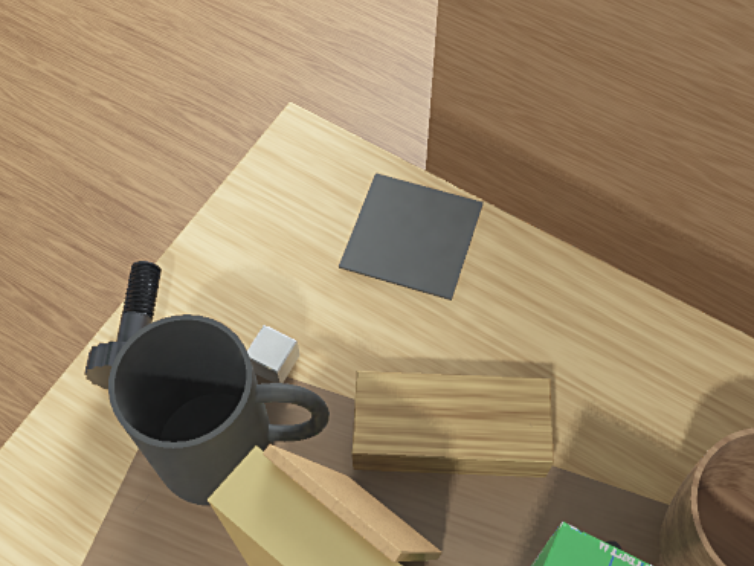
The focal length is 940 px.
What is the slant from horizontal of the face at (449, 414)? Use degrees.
0
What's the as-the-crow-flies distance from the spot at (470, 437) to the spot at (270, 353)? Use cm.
13.3
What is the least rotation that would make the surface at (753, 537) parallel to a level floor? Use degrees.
0
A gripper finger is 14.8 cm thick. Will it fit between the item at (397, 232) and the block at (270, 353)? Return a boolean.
False
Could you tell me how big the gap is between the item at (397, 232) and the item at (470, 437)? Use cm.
6.6
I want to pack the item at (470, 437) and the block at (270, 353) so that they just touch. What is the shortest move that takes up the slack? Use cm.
4.4
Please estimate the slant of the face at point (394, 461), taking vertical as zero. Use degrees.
2
